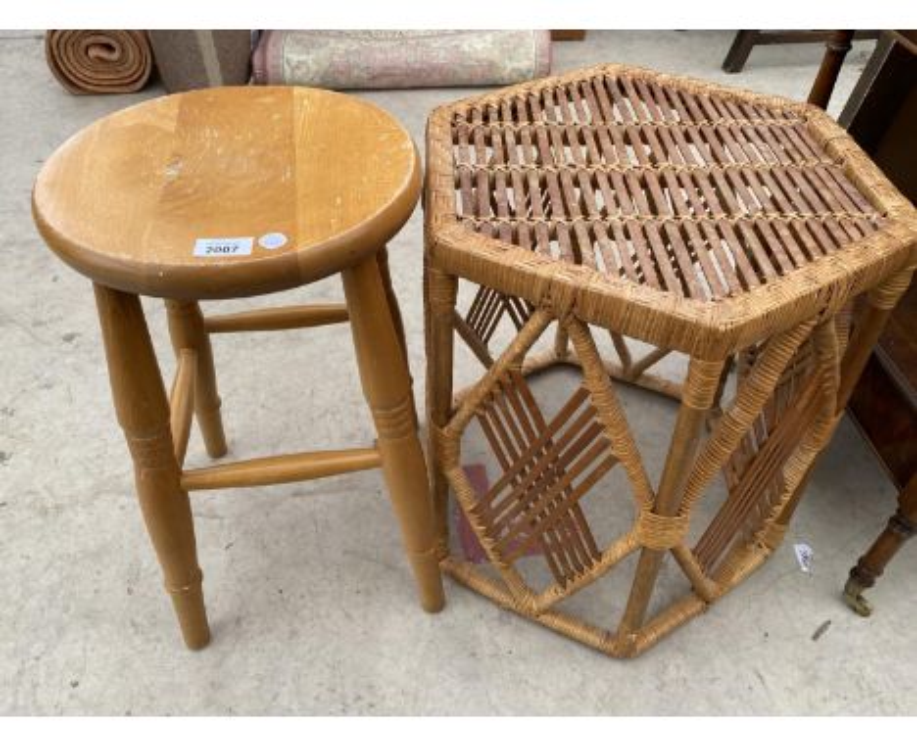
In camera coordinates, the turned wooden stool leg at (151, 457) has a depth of 1.1 m.
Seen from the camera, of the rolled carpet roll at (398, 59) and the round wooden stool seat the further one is the rolled carpet roll.
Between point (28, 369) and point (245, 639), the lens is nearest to point (245, 639).
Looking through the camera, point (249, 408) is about 1.6 m away.
